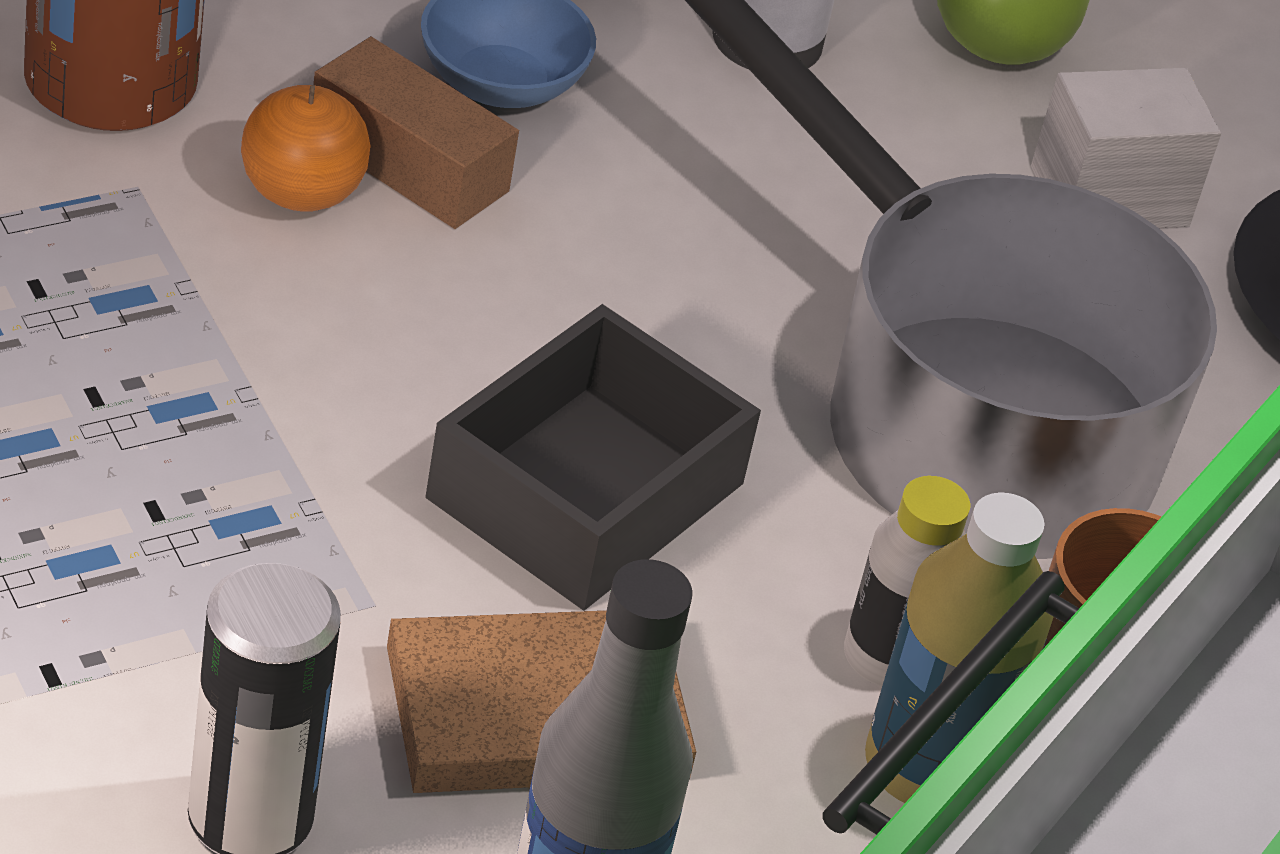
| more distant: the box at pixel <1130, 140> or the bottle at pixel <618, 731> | the box |
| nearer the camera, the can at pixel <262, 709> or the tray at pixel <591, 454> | the can |
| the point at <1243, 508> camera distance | 1.40 m |
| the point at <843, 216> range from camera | 1.86 m |
